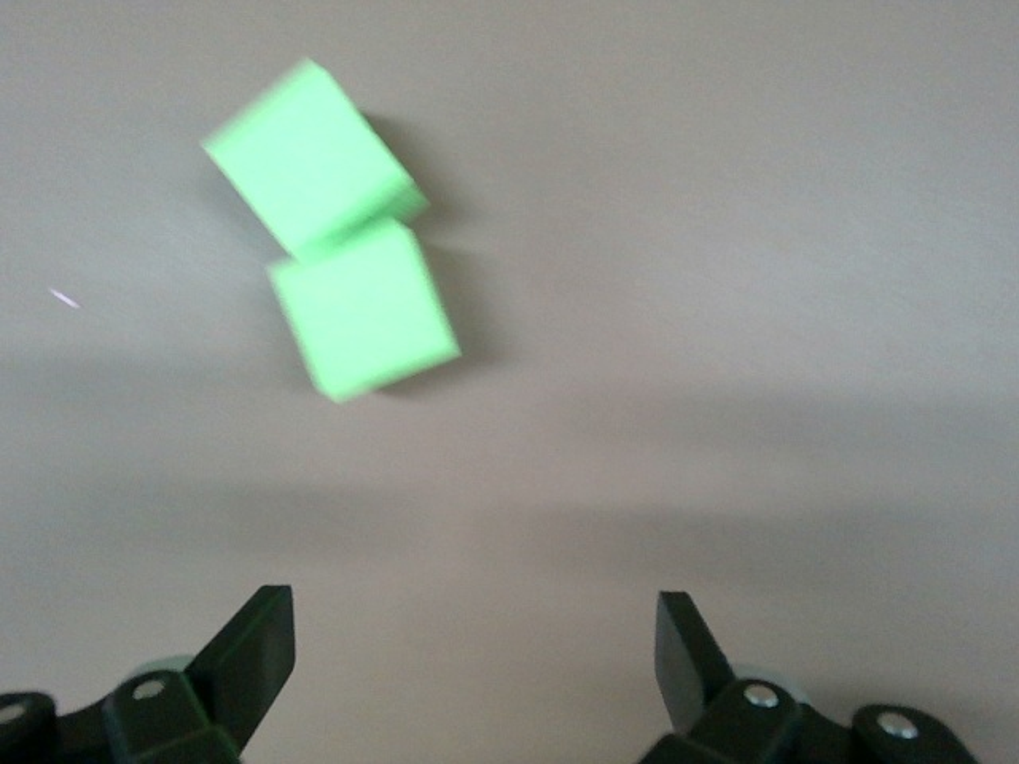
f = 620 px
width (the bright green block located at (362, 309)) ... 0.065 m
